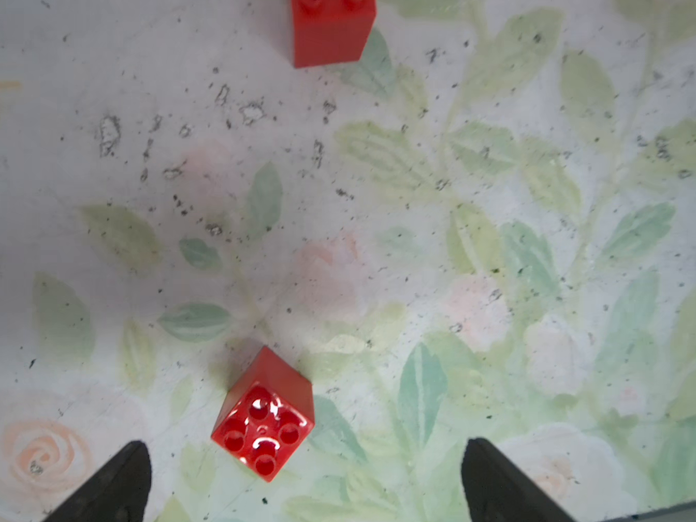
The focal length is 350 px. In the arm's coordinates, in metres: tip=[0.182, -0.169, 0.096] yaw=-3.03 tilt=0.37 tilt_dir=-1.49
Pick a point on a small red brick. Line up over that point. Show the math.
Small red brick: pixel (264, 426)
Going straight down, the gripper lands at: (310, 350)
Error right in the picture: about -0.020 m
Error up in the picture: about -0.019 m
Picture right, in the arm's axes = (cos(yaw), sin(yaw)) = (cos(-3.03), sin(-3.03)) = (-0.994, -0.111)
Picture up, in the arm's axes = (-sin(yaw), cos(yaw)) = (0.111, -0.994)
Move = error right * picture right + error up * picture up = -0.020 * (-0.994, -0.111) + (-0.019) * (0.111, -0.994) = (0.018, 0.021) m
New position = tip + move = (0.182, -0.169) + (0.018, 0.021) = (0.200, -0.148) m
Distance to move = sqrt(0.018^2 + 0.021^2) = 0.028 m
Lined up already (within 0.02 m)? 0.028 >= 0.02, so no
